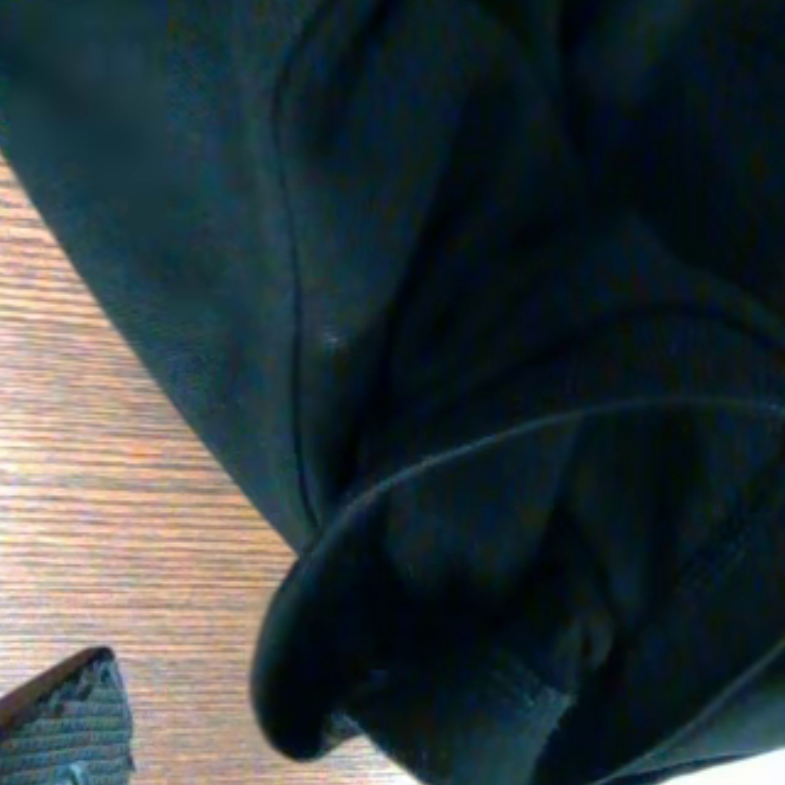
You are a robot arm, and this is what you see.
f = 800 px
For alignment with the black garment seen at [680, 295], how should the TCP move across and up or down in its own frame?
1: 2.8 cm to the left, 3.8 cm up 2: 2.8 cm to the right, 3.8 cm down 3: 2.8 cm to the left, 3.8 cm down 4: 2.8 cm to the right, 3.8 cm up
4
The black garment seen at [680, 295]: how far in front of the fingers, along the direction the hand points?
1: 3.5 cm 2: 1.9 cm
1
